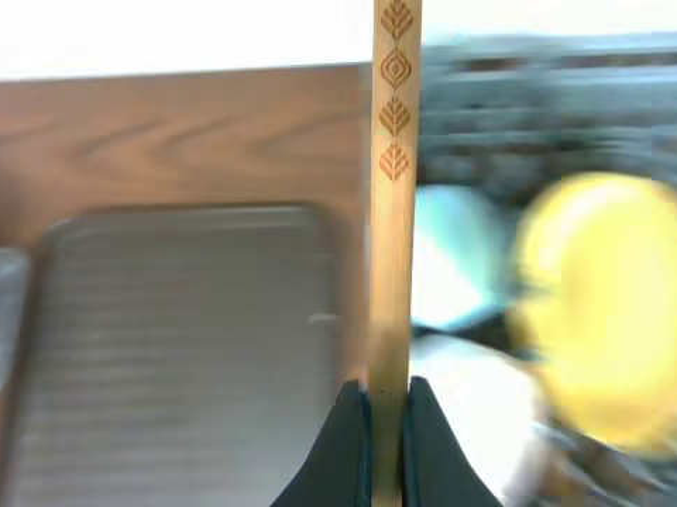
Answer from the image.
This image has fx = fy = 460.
[INFO] depth diff the spot at column 148, row 469 - the light blue bowl at column 459, row 261 (cm): 8.6
[INFO] Euclidean distance the light blue bowl at column 459, row 261 to the yellow plate at column 612, row 310 (cm): 11.6
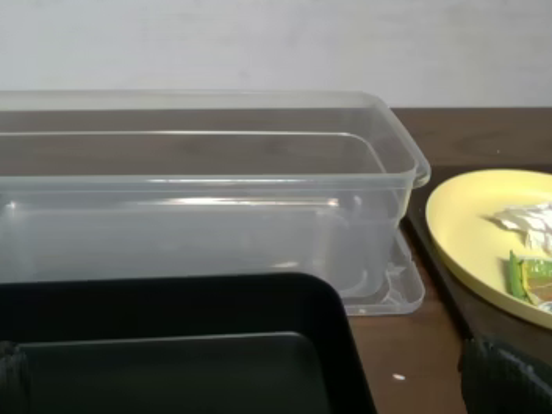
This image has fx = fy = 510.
[INFO] depth diff the spot at column 105, row 42 - the spot at column 41, row 306 (cm): 26.9
[INFO] Euclidean distance the spot at column 41, row 306 to the black tray at column 129, row 314 (cm): 5.0
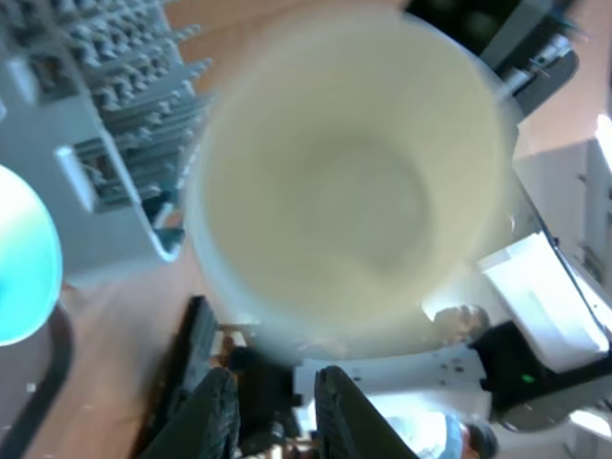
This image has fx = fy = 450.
[INFO] depth diff the spot at column 526, row 287 - the spot at column 520, row 24 (cm): 19.1
[INFO] Euclidean distance the spot at column 13, row 184 to the spot at column 526, row 287 (cm): 38.9
